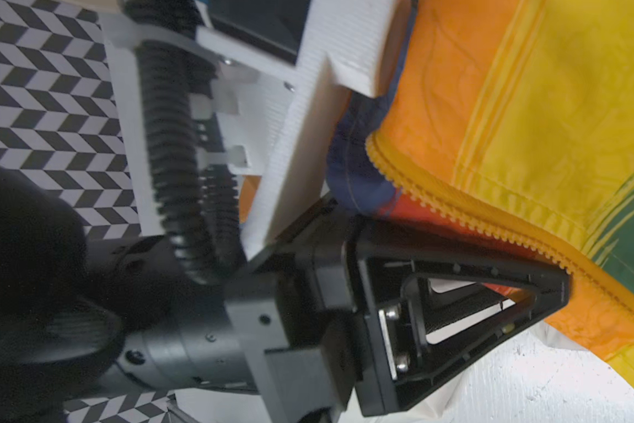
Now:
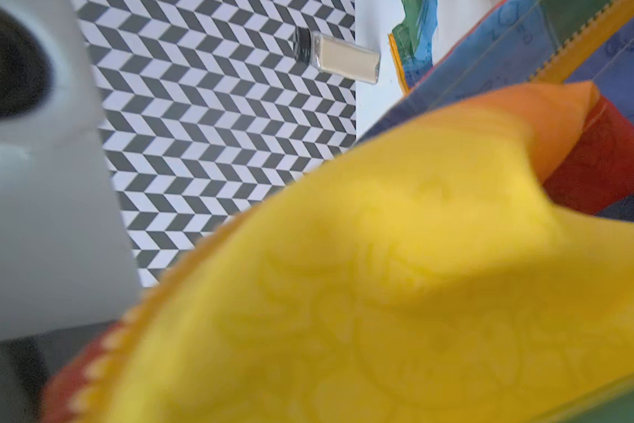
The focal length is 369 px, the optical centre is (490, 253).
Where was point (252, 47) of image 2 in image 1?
out of view
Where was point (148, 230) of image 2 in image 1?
out of view
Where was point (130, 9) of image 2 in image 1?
out of view
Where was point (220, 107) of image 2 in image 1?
out of view
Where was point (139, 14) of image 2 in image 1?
out of view
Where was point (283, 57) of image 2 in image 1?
out of view
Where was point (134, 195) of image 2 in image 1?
out of view
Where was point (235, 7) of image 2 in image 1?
out of view
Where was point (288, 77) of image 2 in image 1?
out of view
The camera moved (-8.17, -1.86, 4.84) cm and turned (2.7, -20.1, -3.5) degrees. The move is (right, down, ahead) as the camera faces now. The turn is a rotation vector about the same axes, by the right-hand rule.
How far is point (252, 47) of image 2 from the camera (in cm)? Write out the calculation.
Match in image 1: out of view, so can't triangulate
Estimated depth ≈ 61.2 cm
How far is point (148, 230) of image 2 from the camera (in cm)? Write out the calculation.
Match in image 1: out of view, so can't triangulate
Estimated depth ≈ 55.6 cm
